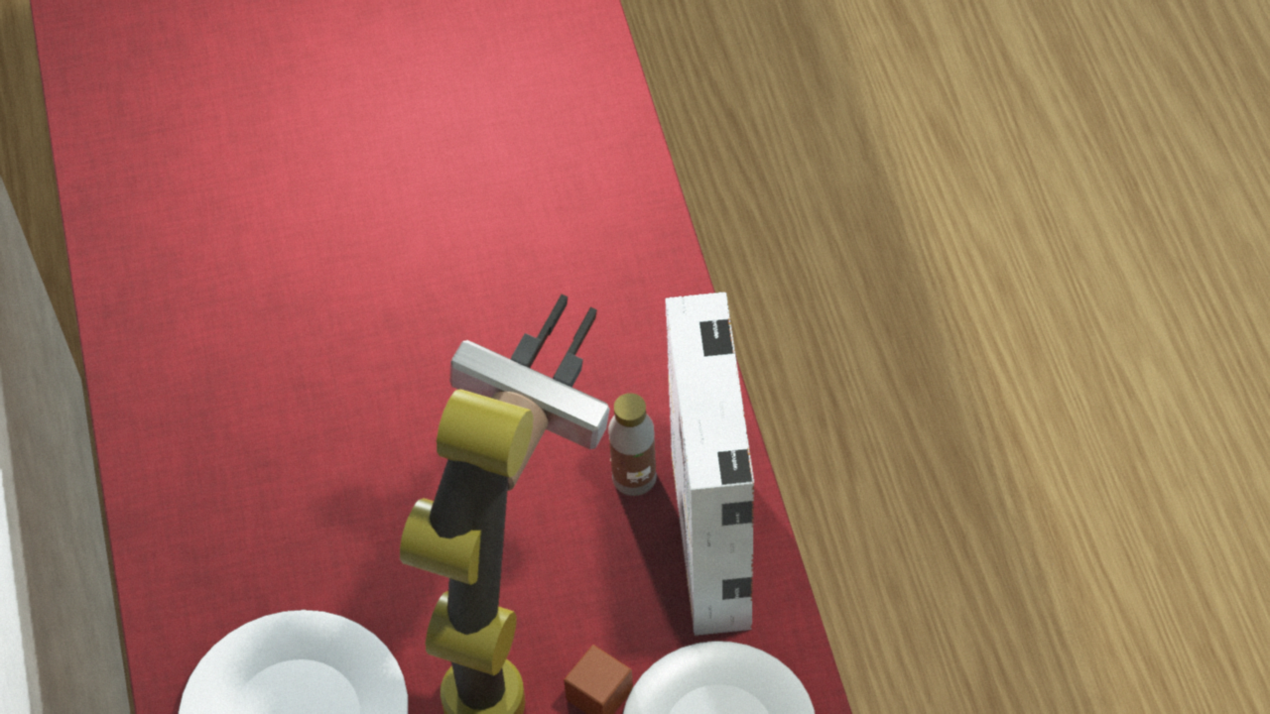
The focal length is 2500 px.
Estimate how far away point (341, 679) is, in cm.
233.6
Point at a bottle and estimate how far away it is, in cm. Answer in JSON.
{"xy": [632, 446], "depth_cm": 236.6}
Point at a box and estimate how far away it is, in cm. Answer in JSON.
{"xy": [710, 463], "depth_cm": 214.3}
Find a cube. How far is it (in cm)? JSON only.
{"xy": [598, 683], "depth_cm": 228.0}
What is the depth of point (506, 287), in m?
2.584
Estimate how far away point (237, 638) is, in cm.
235.1
